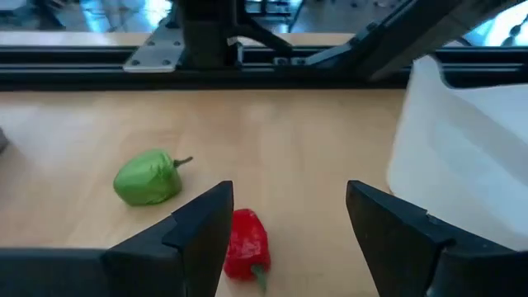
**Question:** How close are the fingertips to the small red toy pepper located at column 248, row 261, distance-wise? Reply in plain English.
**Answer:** I'd put it at 0.043 m.

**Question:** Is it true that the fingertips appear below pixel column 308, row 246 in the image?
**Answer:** No.

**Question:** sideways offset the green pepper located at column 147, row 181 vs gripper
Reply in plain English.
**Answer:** 0.081 m left, more or less.

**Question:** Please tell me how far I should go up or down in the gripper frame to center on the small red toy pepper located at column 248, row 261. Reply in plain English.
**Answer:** It's 0.038 m down.

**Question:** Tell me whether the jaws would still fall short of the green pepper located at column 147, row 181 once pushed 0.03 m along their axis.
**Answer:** Yes.

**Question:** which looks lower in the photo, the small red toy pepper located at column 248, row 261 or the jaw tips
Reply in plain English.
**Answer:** In the photo, the small red toy pepper located at column 248, row 261 appears lower than the jaw tips.

